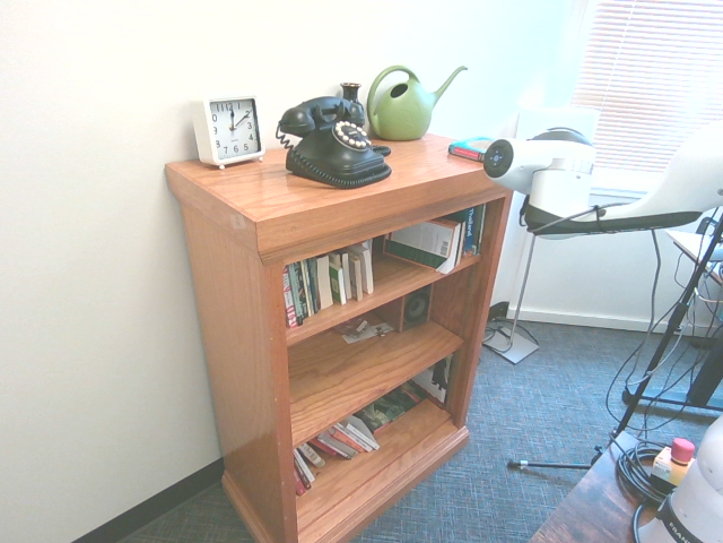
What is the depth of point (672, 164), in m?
0.623
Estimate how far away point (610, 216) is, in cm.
69.5
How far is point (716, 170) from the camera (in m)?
0.575
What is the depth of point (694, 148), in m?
0.596
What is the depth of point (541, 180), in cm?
77.0
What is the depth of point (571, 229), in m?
0.743
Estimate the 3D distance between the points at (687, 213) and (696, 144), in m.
0.091
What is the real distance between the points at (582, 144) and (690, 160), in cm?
16.9
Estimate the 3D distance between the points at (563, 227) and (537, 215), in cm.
4.8
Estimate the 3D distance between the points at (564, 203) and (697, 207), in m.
0.181
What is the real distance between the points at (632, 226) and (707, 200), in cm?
9.7
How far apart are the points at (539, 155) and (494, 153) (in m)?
0.077
